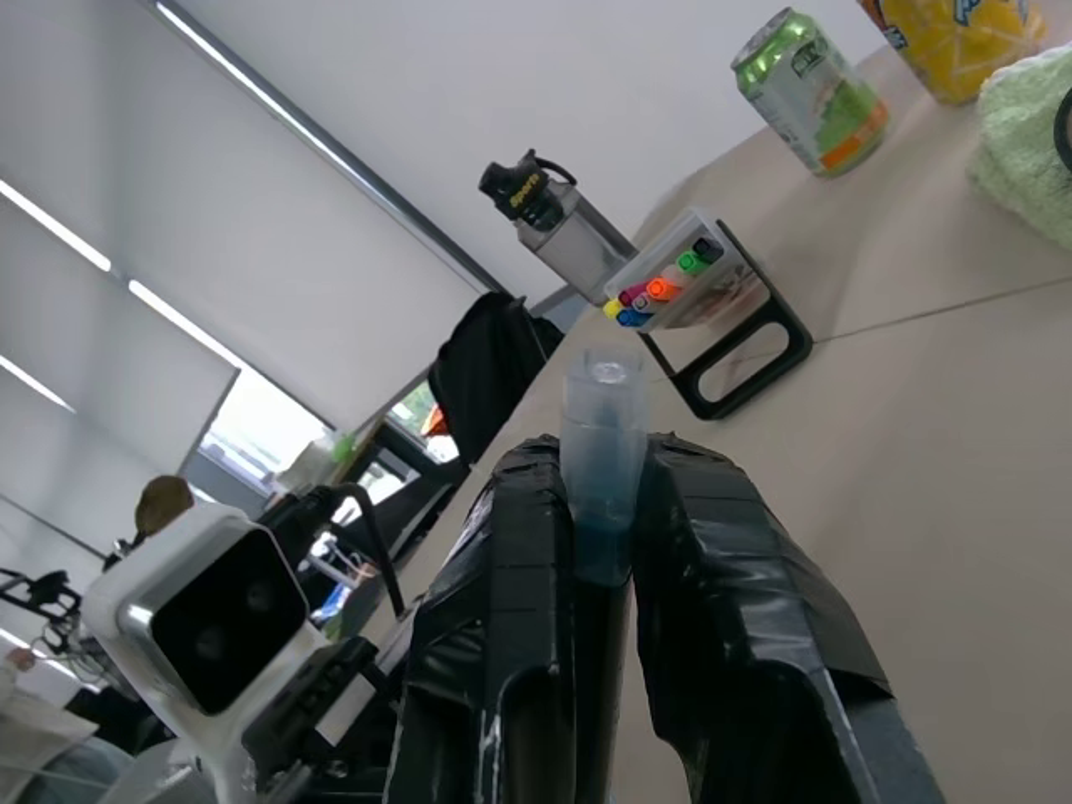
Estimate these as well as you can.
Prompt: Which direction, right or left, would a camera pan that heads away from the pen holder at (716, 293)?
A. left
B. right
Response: A

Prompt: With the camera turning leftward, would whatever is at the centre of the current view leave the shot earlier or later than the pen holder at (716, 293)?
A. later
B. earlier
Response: A

